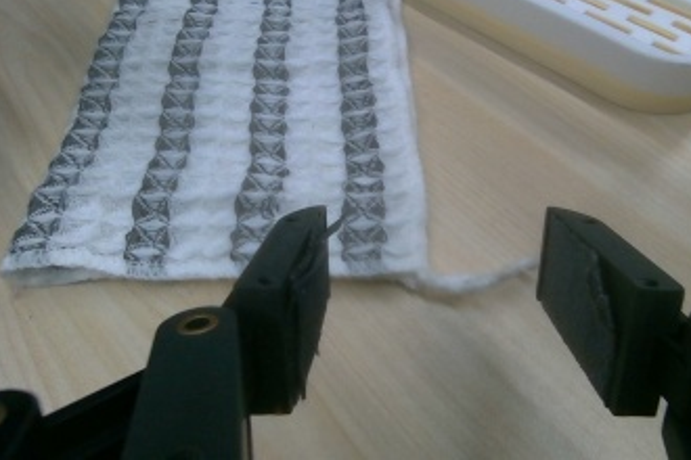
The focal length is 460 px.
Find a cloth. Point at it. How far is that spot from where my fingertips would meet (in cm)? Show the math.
Where the fingertips would meet: pixel (428, 235), depth ~ 11.2 cm
Cloth: pixel (243, 118), depth ~ 17.7 cm
Forward = object depth - fingertip depth = 17.7 - 11.2 = 6.5 cm
Right of the fingertips ~ -6.7 cm
Down from the fingertips ~ -4.2 cm
Straight-line distance = sqrt(forward**2 + right**2 + down**2) = sqrt(6.5**2 + (-6.7)**2 + (-4.2)**2) = 10.2 cm
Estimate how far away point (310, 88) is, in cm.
18.5
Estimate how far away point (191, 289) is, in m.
0.15
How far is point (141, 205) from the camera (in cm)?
15.4
